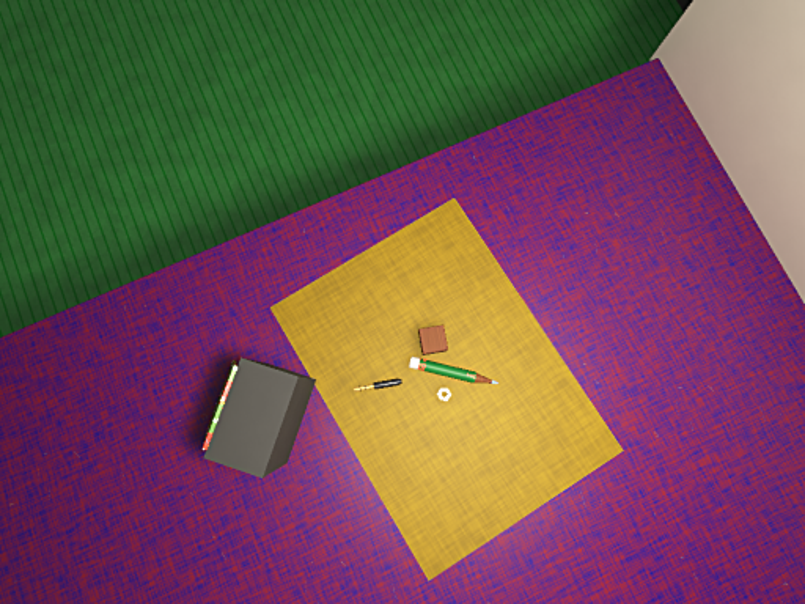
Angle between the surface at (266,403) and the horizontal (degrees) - 0°
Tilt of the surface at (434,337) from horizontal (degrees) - 0°
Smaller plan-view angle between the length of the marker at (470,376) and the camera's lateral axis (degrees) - 14°
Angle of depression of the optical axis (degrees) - 80°
